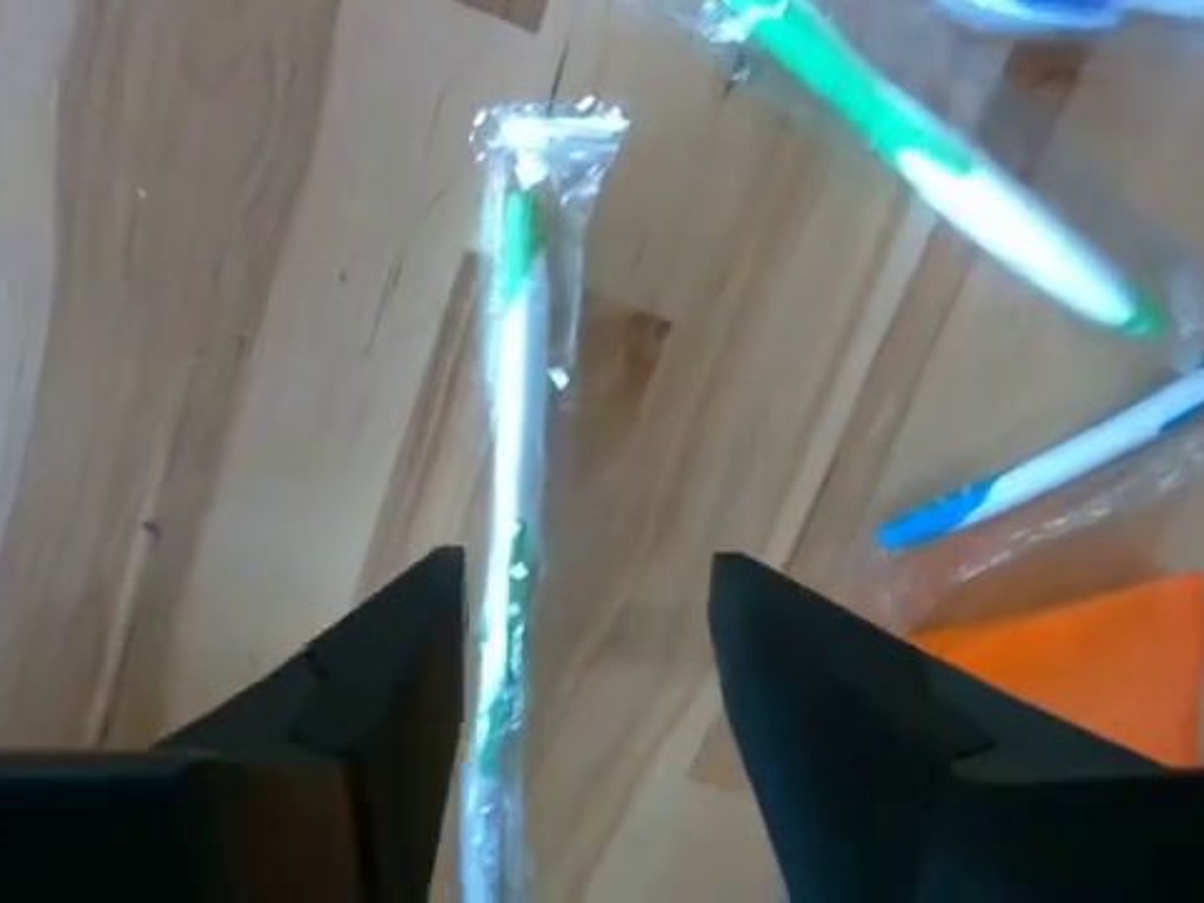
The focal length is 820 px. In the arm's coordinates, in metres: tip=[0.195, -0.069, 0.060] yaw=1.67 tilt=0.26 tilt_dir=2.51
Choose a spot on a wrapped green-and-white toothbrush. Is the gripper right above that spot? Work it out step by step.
Wrapped green-and-white toothbrush: pixel (515, 452)
Spot straight below the gripper: (523, 517)
Gap right in the image ≈ -0.002 m
Gap up in the image ≈ 0.013 m
Image right, in the arm's axes = (cos(yaw), sin(yaw)) = (cos(1.67), sin(1.67)) = (-0.099, 0.995)
Image up, in the arm's axes = (-sin(yaw), cos(yaw)) = (-0.995, -0.099)
Move = gap right × image right + gap up × image up = -0.002 × (-0.099, 0.995) + 0.013 × (-0.995, -0.099) = (-0.013, -0.003) m
Goal = tip + move = (0.195, -0.069) + (-0.013, -0.003) = (0.182, -0.072) m
Length of the move = √((-0.013)² + (-0.003)²) = 0.013 m
Lined up (within 0.02 m)? 0.013 < 0.02, so yes
